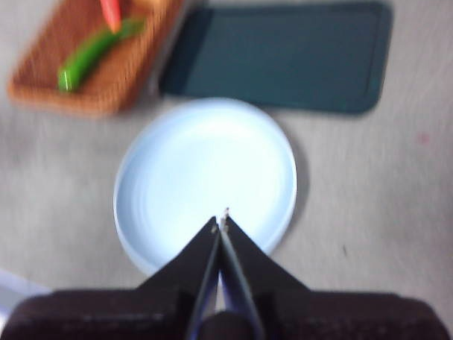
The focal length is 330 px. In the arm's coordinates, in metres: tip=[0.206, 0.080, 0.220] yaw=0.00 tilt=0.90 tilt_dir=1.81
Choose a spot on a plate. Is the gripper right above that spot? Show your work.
Plate: pixel (170, 206)
Going straight down, the gripper lands at: (284, 302)
Offset right in the picture ~ -0.117 m
Offset up in the picture ~ 0.099 m
Picture right, in the arm's axes = (cos(yaw), sin(yaw)) = (cos(0.00), sin(0.00)) = (1.000, 0.000)
Picture up, in the arm's axes = (-sin(yaw), cos(yaw)) = (0.000, 1.000)
Move = offset right * picture right + offset up * picture up = -0.117 * (1.000, 0.000) + 0.099 * (0.000, 1.000) = (-0.117, 0.099) m
Goal = tip + move = (0.206, 0.080) + (-0.117, 0.099) = (0.089, 0.179) m
Length of the move = sqrt((-0.117)**2 + 0.099**2) = 0.153 m
Lined up (within 0.02 m)? 0.153 >= 0.02, so no
